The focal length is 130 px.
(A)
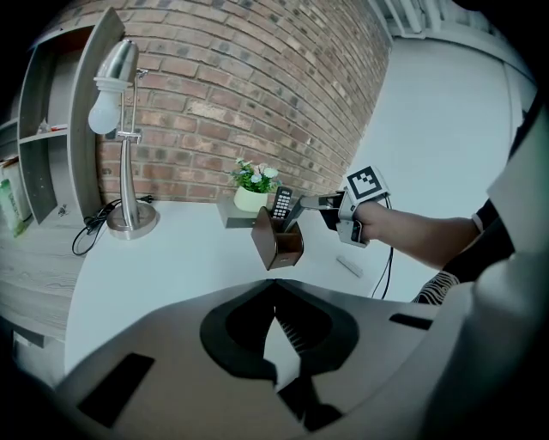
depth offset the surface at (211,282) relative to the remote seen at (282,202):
-14 centimetres.
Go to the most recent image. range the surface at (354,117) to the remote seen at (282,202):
84 centimetres.
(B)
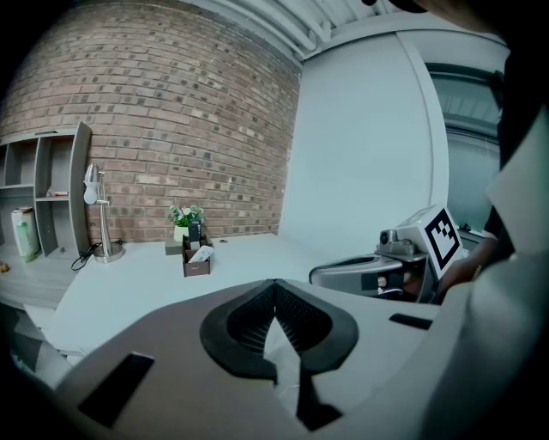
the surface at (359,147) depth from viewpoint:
70 centimetres.
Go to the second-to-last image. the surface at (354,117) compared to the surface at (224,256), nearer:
The surface at (224,256).
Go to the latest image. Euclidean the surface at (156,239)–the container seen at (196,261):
41 centimetres.
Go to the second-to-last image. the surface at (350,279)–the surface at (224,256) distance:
44 centimetres.
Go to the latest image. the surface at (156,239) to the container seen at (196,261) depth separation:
16 centimetres.
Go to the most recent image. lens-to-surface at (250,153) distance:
87 centimetres.
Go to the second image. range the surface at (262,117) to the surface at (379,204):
102 centimetres.
